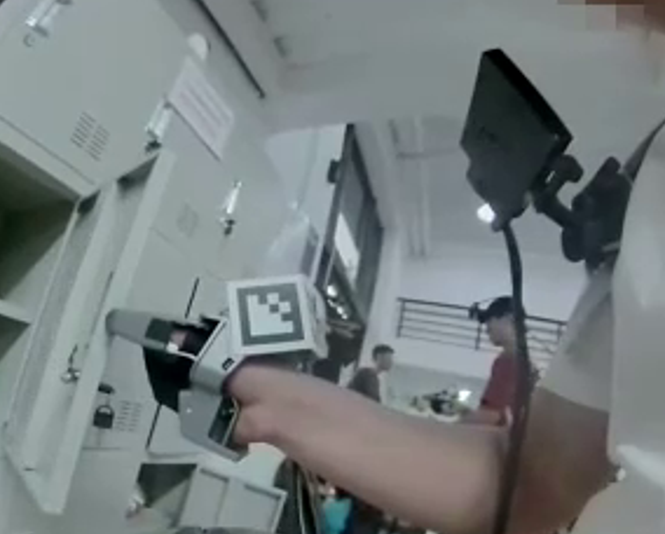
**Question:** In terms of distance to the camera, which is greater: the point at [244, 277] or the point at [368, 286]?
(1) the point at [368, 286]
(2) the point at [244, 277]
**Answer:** (1) the point at [368, 286]

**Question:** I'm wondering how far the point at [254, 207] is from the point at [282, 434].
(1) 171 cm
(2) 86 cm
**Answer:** (2) 86 cm

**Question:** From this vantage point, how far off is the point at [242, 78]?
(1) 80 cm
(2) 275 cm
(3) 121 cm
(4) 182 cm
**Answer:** (4) 182 cm

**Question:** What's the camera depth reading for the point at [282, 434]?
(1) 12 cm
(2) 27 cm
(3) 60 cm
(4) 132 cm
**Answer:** (2) 27 cm

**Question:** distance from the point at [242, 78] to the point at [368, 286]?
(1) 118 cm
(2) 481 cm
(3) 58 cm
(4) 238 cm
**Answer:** (2) 481 cm

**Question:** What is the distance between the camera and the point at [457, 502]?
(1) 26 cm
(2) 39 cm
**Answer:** (1) 26 cm

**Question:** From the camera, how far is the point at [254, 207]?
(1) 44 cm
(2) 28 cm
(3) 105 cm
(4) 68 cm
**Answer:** (3) 105 cm

